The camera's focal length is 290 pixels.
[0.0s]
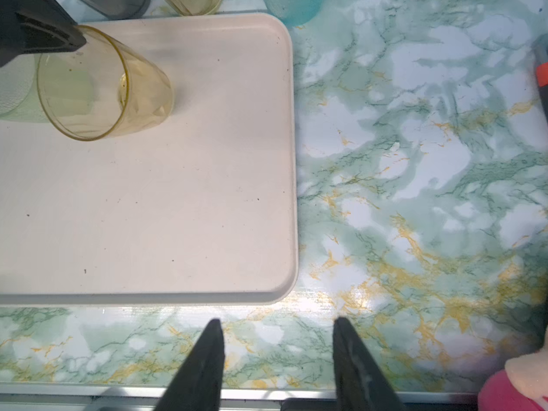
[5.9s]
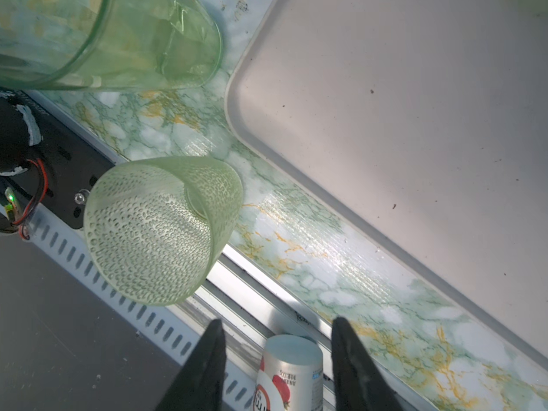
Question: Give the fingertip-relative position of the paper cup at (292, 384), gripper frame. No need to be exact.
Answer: 13 millimeters right / 140 millimeters down / 61 millimeters forward

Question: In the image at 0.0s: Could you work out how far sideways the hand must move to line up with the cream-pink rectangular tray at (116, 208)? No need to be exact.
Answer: 164 millimeters left

